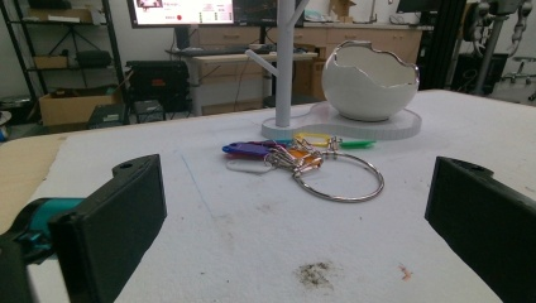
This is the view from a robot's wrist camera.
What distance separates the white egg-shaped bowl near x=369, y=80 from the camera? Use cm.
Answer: About 35.3cm.
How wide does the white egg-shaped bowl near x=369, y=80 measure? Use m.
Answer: About 0.126m.
